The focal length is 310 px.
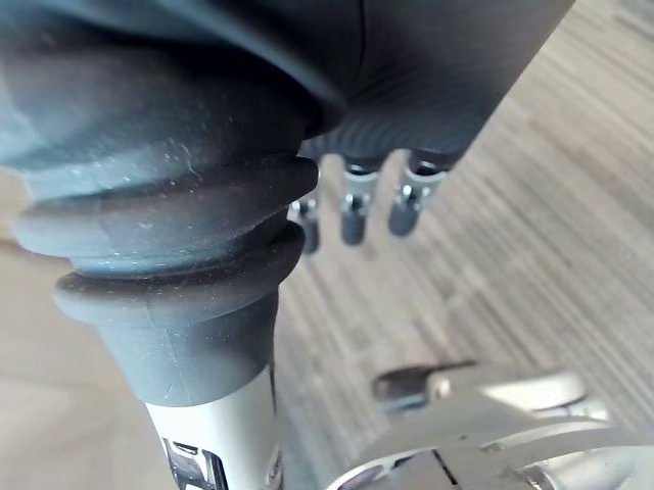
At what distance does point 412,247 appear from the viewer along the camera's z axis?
0.586 metres

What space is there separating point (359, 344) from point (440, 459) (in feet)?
1.421

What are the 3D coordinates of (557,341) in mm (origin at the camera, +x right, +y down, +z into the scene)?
(361, 127, 467)

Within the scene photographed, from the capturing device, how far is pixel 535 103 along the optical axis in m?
0.569

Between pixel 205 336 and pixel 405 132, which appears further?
pixel 405 132

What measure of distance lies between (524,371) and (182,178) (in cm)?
57.2

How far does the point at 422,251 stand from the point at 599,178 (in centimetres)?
30.1

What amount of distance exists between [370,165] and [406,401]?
505 mm

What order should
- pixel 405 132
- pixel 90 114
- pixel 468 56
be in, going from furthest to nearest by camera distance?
pixel 405 132
pixel 468 56
pixel 90 114

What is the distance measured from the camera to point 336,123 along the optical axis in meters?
0.071

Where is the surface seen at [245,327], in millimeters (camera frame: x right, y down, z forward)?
(-16, 15, 68)

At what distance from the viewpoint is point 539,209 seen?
0.522 meters

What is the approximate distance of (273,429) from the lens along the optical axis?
0.094m

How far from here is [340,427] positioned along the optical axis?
1.820ft

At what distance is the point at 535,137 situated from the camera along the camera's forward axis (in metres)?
0.554

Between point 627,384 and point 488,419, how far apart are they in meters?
0.417

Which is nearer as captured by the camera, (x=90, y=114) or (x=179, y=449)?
(x=90, y=114)

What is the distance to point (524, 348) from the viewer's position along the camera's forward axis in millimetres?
480

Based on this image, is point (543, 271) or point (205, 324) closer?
point (205, 324)

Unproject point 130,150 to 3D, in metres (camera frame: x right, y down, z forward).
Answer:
(-0.029, -0.017, 0.048)

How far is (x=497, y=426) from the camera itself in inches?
6.79

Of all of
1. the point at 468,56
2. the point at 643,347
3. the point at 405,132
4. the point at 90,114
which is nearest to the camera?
the point at 90,114

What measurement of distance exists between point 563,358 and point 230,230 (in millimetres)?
576
